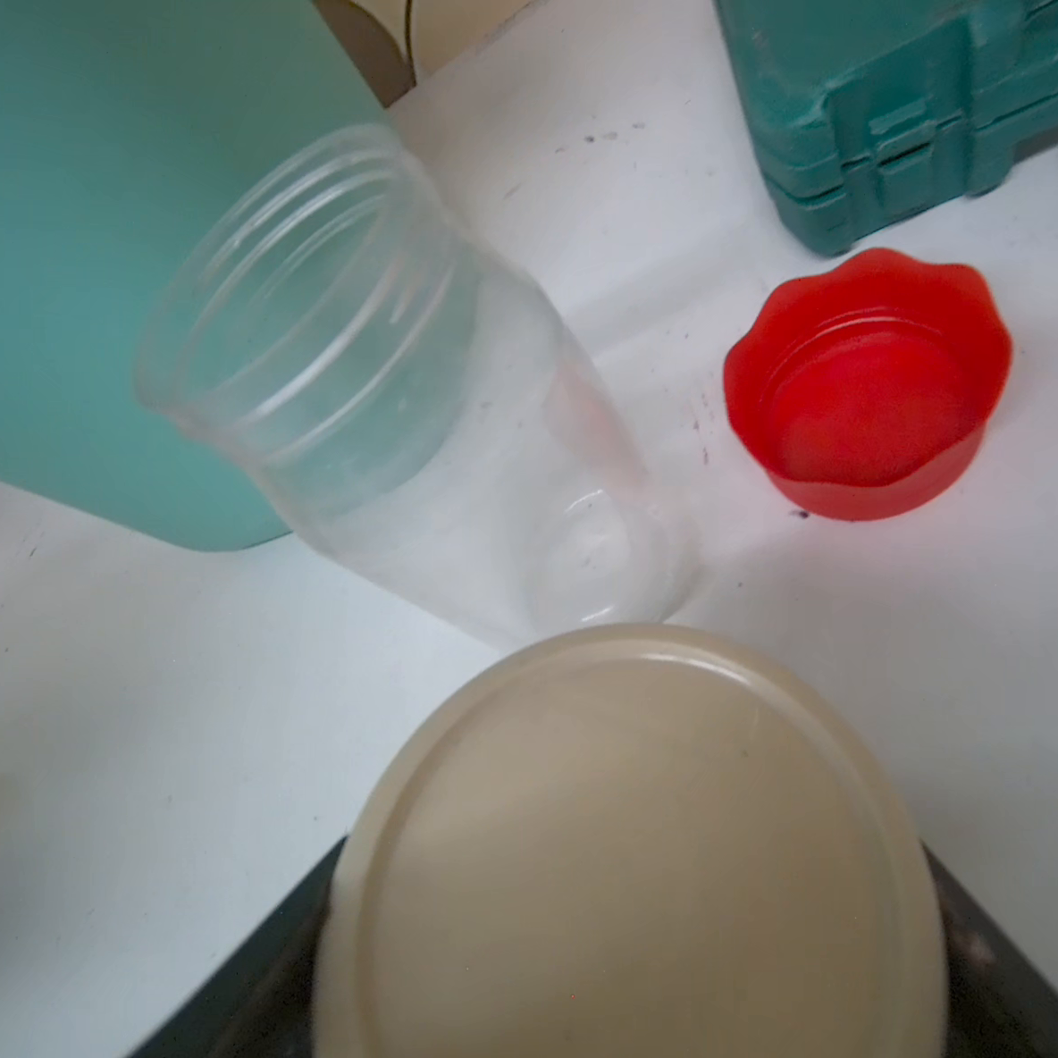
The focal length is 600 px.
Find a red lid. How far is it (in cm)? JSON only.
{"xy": [869, 363], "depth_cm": 18.9}
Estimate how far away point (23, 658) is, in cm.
37.8
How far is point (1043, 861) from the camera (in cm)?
12.7
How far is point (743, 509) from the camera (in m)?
0.194
